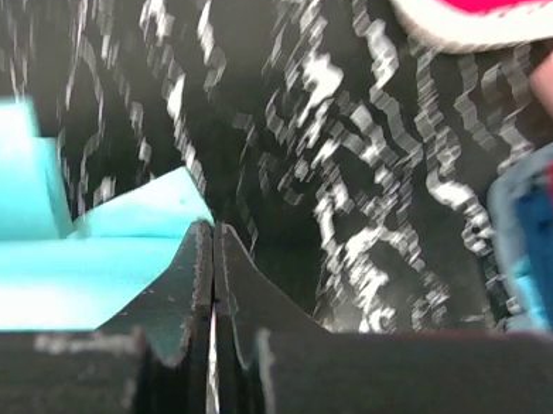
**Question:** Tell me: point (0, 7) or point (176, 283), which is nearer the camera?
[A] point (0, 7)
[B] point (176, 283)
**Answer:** [B] point (176, 283)

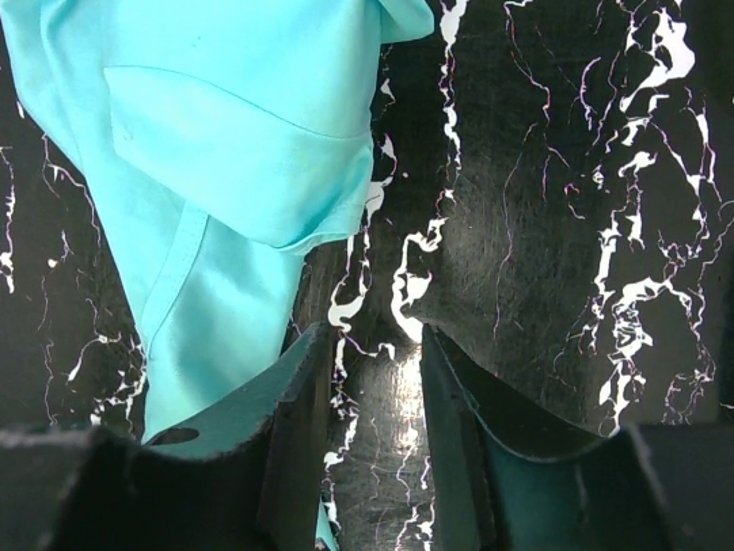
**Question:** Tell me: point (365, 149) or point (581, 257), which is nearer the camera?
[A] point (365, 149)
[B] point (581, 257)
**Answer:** [A] point (365, 149)

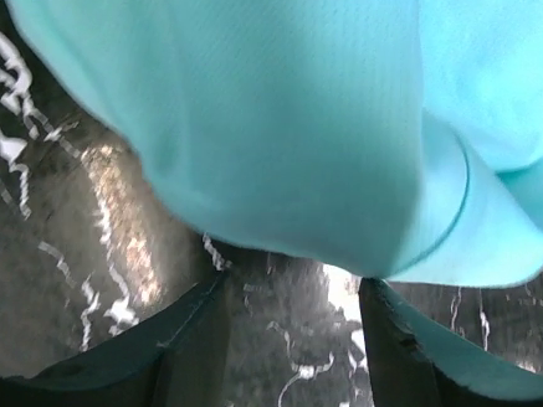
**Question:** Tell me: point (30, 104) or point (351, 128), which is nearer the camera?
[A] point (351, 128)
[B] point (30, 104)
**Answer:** [A] point (351, 128)

